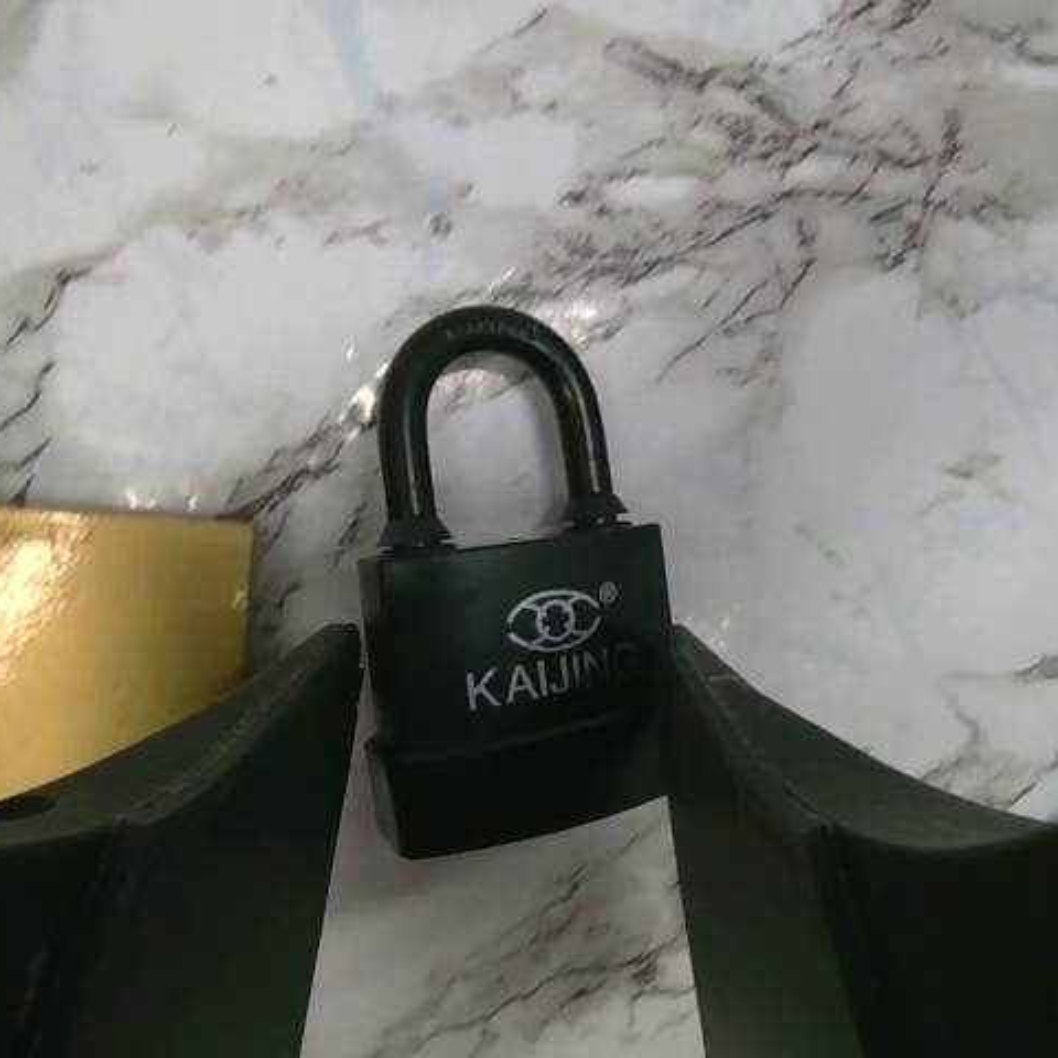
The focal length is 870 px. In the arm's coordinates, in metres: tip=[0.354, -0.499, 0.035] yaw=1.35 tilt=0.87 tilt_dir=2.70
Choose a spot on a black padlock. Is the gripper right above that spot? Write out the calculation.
Black padlock: at (514, 649)
Spot straight below the gripper: (504, 648)
Gap right in the image: about 0.000 m
Gap up in the image: about 0.001 m
Image right, in the arm's axes = (cos(yaw), sin(yaw)) = (cos(1.35), sin(1.35)) = (0.219, 0.976)
Image up, in the arm's axes = (-sin(yaw), cos(yaw)) = (-0.976, 0.219)
Move = gap right * image right + gap up * image up = 0.000 * (0.219, 0.976) + 0.001 * (-0.976, 0.219) = (-0.001, 0.000) m
Goal = tip + move = (0.354, -0.499) + (-0.001, 0.000) = (0.353, -0.499) m
Distance to move = sqrt((-0.001)^2 + 0.000^2) = 0.001 m
Lined up (within 0.02 m)? 0.001 < 0.02, so yes
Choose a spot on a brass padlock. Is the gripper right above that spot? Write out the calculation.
Brass padlock: at (14, 644)
Spot straight below the gripper: (504, 648)
Gap right in the image: about -0.077 m
Gap up in the image: about 0.004 m
Image right, in the arm's axes = (cos(yaw), sin(yaw)) = (cos(1.35), sin(1.35)) = (0.219, 0.976)
Image up, in the arm's axes = (-sin(yaw), cos(yaw)) = (-0.976, 0.219)
Move = gap right * image right + gap up * image up = -0.077 * (0.219, 0.976) + 0.004 * (-0.976, 0.219) = (-0.021, -0.074) m
Goal = tip + move = (0.354, -0.499) + (-0.021, -0.074) = (0.333, -0.573) m
Distance to move = sqrt((-0.021)^2 + (-0.074)^2) = 0.077 m
Lined up (within 0.02 m)? 0.077 >= 0.02, so no
